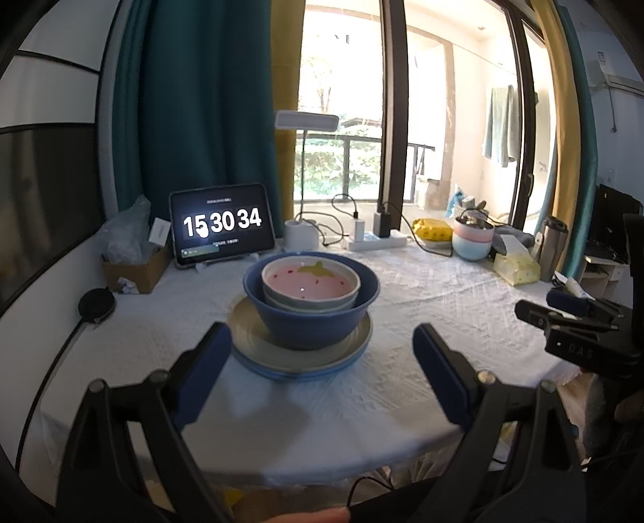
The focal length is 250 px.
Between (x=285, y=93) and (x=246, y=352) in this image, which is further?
(x=285, y=93)

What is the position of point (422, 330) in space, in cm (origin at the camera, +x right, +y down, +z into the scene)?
(4.7, 3.2, 10.3)

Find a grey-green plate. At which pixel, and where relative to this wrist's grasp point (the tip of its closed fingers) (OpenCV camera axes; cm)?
(250, 341), offset (-9.1, 7.3, 17.2)

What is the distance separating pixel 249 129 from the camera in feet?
1.69

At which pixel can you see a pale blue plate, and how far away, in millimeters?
(281, 371), 244 millimeters

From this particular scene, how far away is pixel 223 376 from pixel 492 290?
0.55m

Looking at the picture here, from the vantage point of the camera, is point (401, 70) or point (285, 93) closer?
point (285, 93)

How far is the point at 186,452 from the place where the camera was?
0.147 ft

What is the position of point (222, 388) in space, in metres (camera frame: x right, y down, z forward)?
(-0.116, 0.153, 0.251)

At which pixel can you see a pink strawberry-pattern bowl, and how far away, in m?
(309,282), 0.329 m

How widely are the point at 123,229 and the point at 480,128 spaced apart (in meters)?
3.05

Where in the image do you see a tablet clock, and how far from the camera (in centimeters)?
[221, 223], 54.7 centimeters

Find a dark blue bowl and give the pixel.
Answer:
(309, 322)

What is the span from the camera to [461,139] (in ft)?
6.78

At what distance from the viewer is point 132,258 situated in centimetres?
37.3

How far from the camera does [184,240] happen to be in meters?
0.50

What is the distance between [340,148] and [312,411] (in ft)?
7.20

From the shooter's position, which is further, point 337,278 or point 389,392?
point 337,278

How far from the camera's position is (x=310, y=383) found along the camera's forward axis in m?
0.27

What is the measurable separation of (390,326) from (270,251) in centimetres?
36.5

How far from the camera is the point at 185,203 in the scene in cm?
50.7

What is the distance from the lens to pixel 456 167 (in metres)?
2.20
